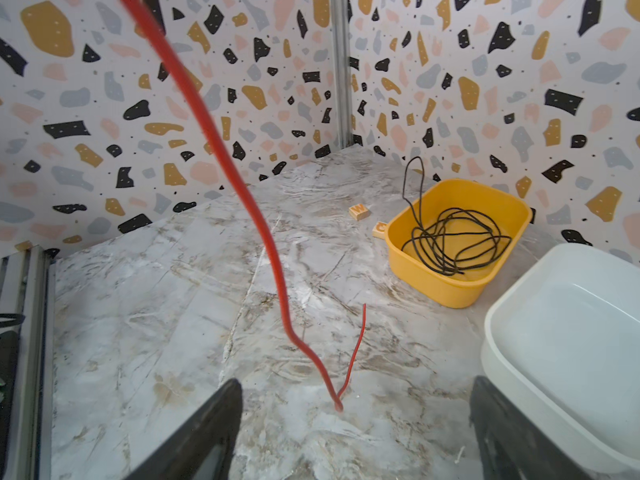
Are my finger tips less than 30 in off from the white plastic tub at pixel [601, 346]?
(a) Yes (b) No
a
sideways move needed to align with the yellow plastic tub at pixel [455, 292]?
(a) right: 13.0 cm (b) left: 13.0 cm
a
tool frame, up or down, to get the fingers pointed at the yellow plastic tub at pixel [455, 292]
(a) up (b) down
b
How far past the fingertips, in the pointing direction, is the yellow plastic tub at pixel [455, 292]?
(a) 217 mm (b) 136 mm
a
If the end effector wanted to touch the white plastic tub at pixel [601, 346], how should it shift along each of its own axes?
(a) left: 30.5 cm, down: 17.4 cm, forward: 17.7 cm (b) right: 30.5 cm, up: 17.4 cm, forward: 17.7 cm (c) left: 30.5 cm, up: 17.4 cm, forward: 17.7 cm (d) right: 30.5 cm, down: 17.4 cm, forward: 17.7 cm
d
